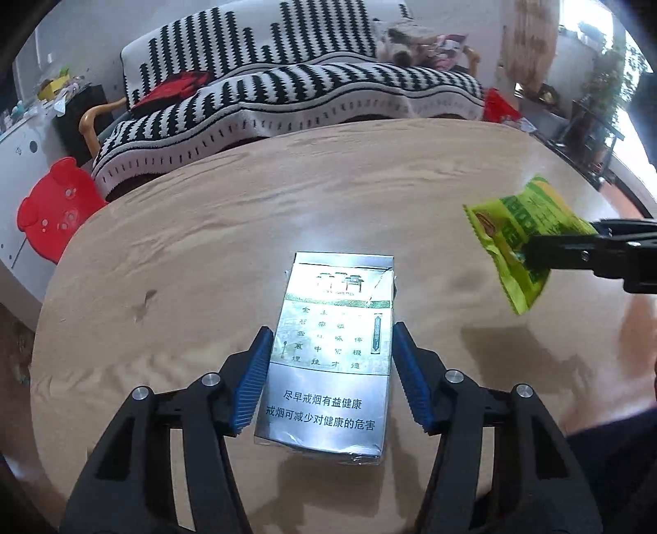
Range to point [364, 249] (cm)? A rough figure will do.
24 centimeters
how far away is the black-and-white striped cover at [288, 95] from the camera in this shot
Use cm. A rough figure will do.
66 centimeters
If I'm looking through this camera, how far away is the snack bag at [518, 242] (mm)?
119 millimeters
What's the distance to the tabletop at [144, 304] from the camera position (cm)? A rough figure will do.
21 centimeters
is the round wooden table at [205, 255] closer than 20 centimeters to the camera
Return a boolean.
false
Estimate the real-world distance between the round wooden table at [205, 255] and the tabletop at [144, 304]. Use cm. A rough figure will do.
9 centimeters
